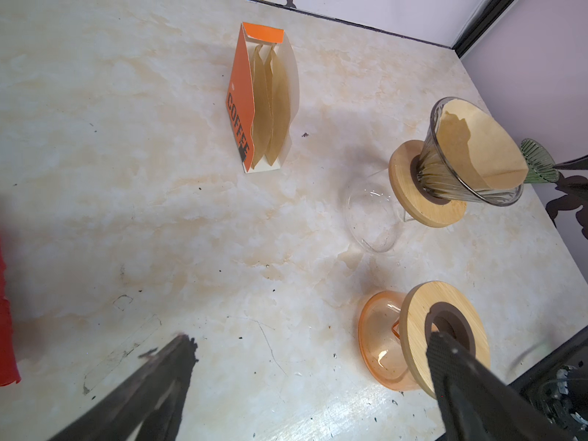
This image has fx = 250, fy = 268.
Cropping away the upper part of the picture bit by bit, which of the orange carafe or the wooden collar is the last to remain?
[1] the wooden collar [2] the orange carafe
2
Should a hand pushing the orange carafe toward the gripper rest on its right side, camera's view?
[1] no [2] yes
2
Calling sorted(objects, key=lambda o: o.y) on pixel coordinates with y pointing down, which is first, the wooden collar or the orange carafe?
[1] the orange carafe [2] the wooden collar
2
